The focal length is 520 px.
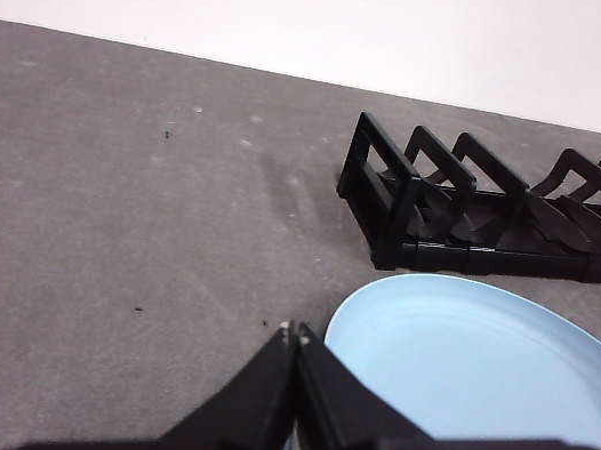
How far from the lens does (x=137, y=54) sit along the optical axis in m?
0.685

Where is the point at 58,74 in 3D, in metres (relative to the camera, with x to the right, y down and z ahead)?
(-0.260, -0.162, 0.561)

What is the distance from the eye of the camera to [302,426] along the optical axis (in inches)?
4.28

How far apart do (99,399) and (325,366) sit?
0.581 feet

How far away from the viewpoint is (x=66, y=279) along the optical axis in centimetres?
30.1

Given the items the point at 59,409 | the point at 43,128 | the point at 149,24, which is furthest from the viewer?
the point at 149,24

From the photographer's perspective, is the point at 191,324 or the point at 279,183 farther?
the point at 279,183

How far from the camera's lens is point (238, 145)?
0.517m

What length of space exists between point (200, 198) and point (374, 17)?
468 millimetres

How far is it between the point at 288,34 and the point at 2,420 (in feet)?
2.094

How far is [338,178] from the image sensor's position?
505 millimetres

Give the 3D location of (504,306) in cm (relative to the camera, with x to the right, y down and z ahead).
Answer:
(13.7, 5.5, 35.0)

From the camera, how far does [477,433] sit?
274 millimetres

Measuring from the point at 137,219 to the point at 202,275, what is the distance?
7.3cm

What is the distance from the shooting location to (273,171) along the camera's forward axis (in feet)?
1.591

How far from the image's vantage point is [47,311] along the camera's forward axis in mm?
278

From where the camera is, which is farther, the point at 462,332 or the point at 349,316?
the point at 462,332

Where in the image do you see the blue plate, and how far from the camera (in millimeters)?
(480, 366), 320 millimeters

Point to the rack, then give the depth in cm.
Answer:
(503, 218), 40.5 cm
